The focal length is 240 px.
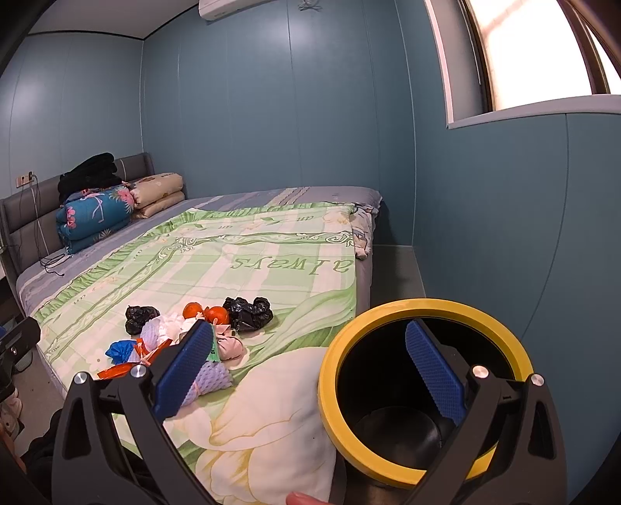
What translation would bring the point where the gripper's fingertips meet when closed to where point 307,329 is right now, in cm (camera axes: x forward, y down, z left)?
(28.1, 10.1, 0.7)

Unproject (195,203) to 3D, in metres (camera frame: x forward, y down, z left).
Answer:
(1.826, -0.410, 0.975)

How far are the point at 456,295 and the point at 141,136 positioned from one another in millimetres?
3169

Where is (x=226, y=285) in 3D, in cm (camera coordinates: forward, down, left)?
(57.5, 8.5, 21.1)

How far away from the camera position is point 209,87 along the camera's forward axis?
164.1cm

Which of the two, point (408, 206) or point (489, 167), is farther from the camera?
point (408, 206)

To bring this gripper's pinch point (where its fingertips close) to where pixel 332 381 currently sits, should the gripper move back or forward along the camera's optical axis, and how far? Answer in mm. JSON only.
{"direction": "forward", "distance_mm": 103}

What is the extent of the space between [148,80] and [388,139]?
2.670 meters

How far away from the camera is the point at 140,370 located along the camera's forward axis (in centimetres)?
6.5

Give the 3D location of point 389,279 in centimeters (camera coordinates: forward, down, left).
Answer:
(140.7, 16.7, -48.7)

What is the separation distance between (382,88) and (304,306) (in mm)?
1652

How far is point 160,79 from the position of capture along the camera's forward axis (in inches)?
65.93

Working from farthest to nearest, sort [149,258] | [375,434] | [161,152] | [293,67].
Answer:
[161,152] → [293,67] → [149,258] → [375,434]

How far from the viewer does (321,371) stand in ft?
0.798

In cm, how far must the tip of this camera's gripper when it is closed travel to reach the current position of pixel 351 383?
22.0

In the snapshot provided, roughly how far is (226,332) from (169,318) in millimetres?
135

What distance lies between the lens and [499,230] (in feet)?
1.414

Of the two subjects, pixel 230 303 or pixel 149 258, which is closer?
pixel 230 303

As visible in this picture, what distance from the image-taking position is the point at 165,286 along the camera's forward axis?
598 millimetres

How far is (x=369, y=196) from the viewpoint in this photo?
145.1 centimetres

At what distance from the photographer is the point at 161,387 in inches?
2.49

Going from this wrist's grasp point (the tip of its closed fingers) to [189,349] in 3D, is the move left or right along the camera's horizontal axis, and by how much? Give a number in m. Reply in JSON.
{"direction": "left", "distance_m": 0.054}

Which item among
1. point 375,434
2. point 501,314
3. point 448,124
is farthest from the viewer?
point 448,124

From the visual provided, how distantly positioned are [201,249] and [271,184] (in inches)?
48.71

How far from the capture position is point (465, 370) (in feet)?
0.227

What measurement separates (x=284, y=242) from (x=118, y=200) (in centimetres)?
146.4

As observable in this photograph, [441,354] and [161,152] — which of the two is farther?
[161,152]
